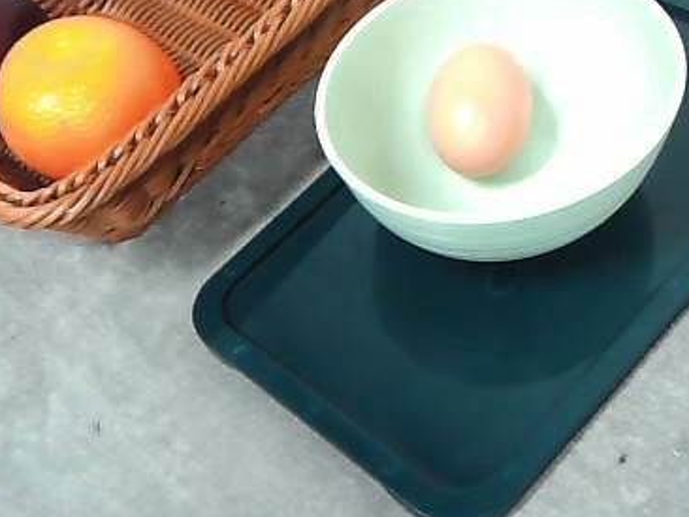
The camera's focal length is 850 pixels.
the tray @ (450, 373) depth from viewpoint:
32 cm.
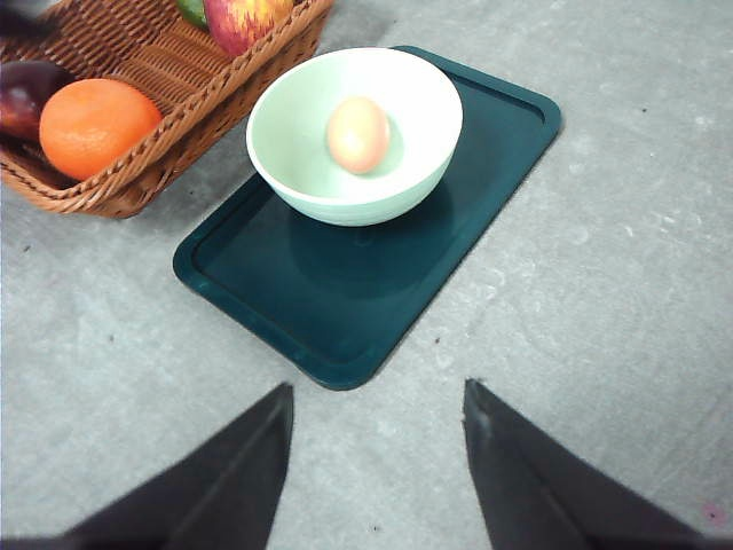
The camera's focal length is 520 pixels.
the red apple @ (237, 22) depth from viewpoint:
39 cm.
